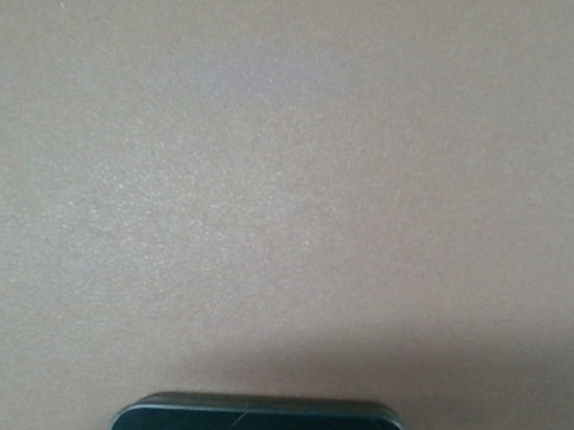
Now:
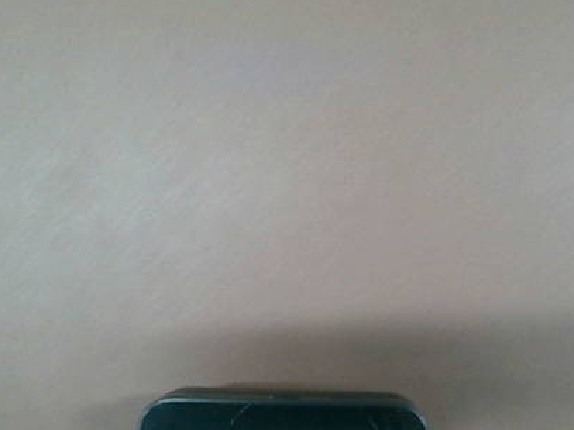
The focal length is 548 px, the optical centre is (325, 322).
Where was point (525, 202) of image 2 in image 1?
out of view
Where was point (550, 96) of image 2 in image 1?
out of view
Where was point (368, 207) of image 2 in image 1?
[515, 47]
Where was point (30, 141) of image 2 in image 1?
[119, 10]
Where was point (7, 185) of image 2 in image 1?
[97, 62]
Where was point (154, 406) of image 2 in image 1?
moved
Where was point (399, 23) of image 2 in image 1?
out of view
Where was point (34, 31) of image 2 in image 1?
out of view
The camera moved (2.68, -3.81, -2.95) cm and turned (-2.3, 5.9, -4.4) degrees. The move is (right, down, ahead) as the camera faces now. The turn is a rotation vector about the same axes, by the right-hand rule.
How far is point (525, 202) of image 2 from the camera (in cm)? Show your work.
Match in image 1: out of view, so can't triangulate
Depth ≈ 17.7 cm
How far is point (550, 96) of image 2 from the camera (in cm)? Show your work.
Match in image 1: out of view, so can't triangulate
Depth ≈ 17.5 cm
